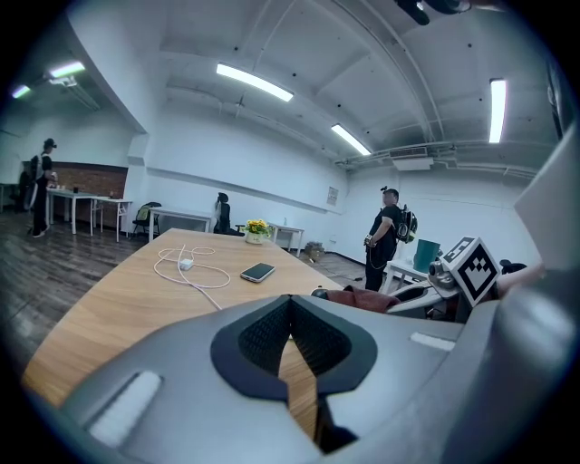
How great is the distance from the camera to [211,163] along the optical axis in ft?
8.27

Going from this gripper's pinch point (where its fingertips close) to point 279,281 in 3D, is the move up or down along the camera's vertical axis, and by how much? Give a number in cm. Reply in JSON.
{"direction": "down", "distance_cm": 13.7}

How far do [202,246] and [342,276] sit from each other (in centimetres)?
265.4

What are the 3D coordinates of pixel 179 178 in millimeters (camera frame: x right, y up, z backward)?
(-2305, 1071, -2332)

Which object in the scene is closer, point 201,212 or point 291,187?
point 201,212

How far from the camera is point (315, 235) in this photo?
14.197 ft

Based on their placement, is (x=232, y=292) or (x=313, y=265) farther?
(x=313, y=265)

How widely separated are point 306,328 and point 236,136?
355.9 cm

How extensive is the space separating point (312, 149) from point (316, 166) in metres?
0.50

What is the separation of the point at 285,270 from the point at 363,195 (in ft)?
14.33

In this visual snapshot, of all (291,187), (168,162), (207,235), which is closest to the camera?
(207,235)

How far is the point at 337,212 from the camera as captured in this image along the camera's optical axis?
4.55 meters

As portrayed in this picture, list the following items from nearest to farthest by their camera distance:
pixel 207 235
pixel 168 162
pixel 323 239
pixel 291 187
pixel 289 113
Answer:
pixel 207 235 → pixel 168 162 → pixel 289 113 → pixel 291 187 → pixel 323 239

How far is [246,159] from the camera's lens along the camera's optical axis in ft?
9.41

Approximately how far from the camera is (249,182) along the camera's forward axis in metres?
3.01

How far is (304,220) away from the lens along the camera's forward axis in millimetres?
4013

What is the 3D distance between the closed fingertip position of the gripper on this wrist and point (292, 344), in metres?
0.20

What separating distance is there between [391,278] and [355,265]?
2.59m

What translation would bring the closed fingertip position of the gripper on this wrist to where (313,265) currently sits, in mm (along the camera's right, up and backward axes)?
(521, -763, -2885)

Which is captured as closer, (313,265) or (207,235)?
(207,235)

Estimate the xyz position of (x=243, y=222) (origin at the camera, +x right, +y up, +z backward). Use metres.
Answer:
(-1.115, 0.176, -3.201)

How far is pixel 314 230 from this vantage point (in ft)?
13.97

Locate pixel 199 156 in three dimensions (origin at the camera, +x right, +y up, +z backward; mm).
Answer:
(-1874, 1539, -2362)

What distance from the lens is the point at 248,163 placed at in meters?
2.91

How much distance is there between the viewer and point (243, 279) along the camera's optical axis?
43.9 centimetres

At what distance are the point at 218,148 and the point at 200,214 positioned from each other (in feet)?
5.11

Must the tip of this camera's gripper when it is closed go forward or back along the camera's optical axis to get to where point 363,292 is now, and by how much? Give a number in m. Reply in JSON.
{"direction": "forward", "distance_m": 0.083}
